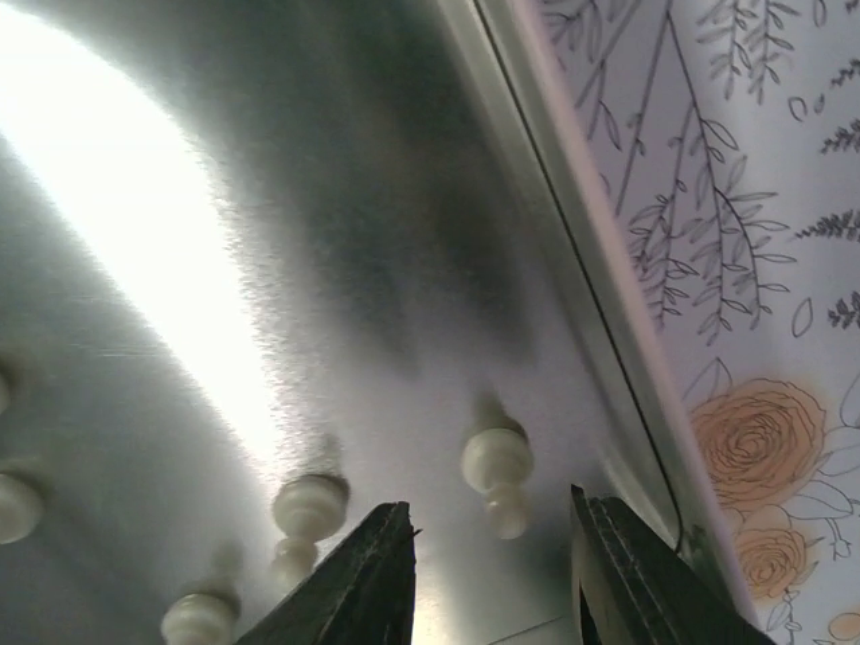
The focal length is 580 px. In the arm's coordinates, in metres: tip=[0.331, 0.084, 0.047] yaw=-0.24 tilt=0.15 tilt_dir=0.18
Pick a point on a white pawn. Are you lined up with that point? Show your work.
White pawn: at (496, 450)
Spot straight below the gripper: (484, 421)
Offset right in the picture: about 0.002 m
Offset up in the picture: about -0.006 m
Picture right, in the arm's axes = (cos(yaw), sin(yaw)) = (cos(-0.24), sin(-0.24)) = (0.971, -0.238)
Picture up, in the arm's axes = (-sin(yaw), cos(yaw)) = (0.238, 0.971)
Move = offset right * picture right + offset up * picture up = 0.002 * (0.971, -0.238) + (-0.006) * (0.238, 0.971) = (0.001, -0.006) m
Target = tip + move = (0.331, 0.084) + (0.001, -0.006) = (0.332, 0.078) m
Length of the move = sqrt(0.001^2 + (-0.006)^2) = 0.006 m
Lined up (within 0.02 m)? 0.006 < 0.02, so yes
